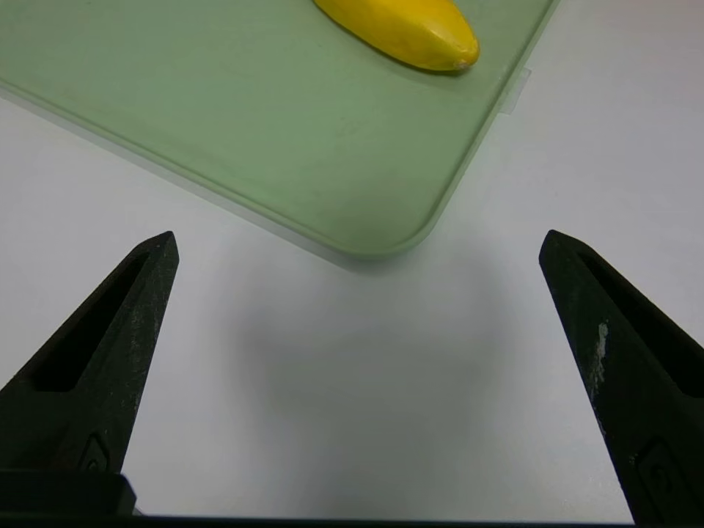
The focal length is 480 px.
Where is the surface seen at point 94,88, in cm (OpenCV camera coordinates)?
(-16.3, -11.1, 28.9)

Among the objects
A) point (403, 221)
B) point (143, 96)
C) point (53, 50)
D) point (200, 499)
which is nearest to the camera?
point (200, 499)

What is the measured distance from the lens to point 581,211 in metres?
0.227

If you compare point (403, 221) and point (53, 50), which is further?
point (53, 50)

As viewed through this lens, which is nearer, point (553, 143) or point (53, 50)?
point (553, 143)

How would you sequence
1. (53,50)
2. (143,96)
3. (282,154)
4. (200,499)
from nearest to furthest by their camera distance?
(200,499) → (282,154) → (143,96) → (53,50)

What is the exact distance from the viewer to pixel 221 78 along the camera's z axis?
27.8cm

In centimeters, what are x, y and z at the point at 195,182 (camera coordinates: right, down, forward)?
(-8.6, -4.5, 25.6)

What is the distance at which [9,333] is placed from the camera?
0.782 ft

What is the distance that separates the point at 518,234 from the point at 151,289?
0.176m

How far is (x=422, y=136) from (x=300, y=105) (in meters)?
0.071

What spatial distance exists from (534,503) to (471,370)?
0.179ft

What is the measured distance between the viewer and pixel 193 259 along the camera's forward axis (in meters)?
0.241

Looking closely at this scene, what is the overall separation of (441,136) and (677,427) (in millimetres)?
196

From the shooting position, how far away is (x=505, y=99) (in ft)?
0.831

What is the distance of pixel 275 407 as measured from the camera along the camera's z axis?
211mm

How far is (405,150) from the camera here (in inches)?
9.71

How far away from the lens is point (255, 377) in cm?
21.7

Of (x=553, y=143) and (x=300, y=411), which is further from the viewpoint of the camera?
(x=553, y=143)

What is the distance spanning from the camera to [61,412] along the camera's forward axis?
0.217ft

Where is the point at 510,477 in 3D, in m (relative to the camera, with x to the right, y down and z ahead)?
(0.062, 0.085, 0.192)

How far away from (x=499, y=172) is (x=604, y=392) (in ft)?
0.534

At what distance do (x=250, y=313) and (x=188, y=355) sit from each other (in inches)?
1.41
